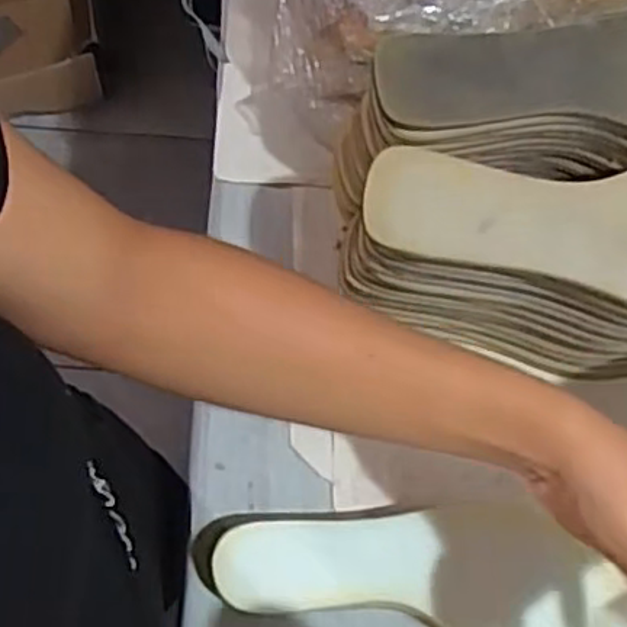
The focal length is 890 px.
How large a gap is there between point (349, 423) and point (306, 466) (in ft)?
0.60

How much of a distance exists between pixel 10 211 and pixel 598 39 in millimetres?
362

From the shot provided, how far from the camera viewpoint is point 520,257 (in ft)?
1.54

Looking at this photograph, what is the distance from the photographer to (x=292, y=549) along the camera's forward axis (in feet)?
1.79

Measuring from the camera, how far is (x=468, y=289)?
0.53m

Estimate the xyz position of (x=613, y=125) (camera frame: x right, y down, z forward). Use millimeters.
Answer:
(166, -105, 501)

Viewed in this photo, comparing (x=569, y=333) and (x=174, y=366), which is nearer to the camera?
(x=174, y=366)

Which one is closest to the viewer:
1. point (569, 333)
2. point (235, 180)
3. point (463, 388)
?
point (463, 388)

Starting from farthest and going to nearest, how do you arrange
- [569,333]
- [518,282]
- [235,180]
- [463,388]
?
[235,180]
[569,333]
[518,282]
[463,388]

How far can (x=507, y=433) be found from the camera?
39.9 centimetres

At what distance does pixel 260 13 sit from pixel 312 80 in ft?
0.28

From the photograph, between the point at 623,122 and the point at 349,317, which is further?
the point at 623,122

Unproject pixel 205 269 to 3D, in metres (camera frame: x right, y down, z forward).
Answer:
(-0.049, -0.020, 0.398)

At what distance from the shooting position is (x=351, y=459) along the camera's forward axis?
1.974 ft

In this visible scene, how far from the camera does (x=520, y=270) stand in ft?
1.56

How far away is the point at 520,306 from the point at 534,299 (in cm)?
2.0

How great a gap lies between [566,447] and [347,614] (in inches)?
9.82

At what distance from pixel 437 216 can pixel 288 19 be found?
234 mm

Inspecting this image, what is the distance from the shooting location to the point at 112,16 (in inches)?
59.54

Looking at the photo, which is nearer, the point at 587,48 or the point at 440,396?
the point at 440,396

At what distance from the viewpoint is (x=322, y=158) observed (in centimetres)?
64.8

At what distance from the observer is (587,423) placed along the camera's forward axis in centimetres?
39.1

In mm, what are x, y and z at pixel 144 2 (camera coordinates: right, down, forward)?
(-290, -535, 1464)
